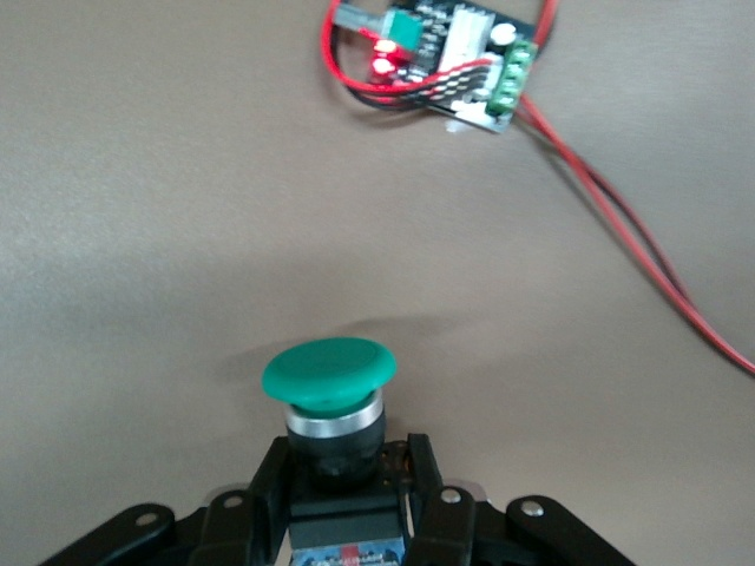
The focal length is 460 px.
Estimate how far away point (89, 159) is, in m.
0.153
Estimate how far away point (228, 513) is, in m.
0.111
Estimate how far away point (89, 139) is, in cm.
15.1
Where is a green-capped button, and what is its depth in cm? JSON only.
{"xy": [321, 376], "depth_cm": 13.9}
